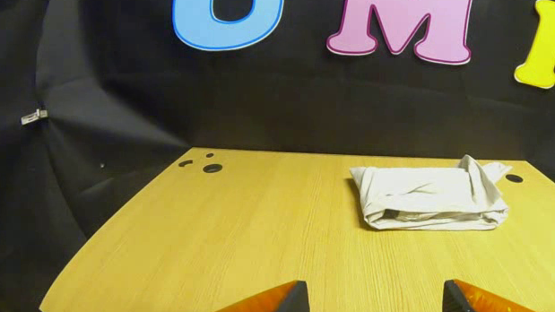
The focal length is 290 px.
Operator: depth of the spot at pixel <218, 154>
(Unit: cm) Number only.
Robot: 88.3
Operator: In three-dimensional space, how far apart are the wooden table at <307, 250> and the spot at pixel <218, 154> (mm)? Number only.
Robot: 516
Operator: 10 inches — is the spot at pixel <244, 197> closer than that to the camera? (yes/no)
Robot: no
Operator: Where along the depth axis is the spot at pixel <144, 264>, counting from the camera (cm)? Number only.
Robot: 44.0
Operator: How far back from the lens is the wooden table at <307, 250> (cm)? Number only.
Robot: 45.9
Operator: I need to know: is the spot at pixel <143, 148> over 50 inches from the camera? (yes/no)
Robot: no
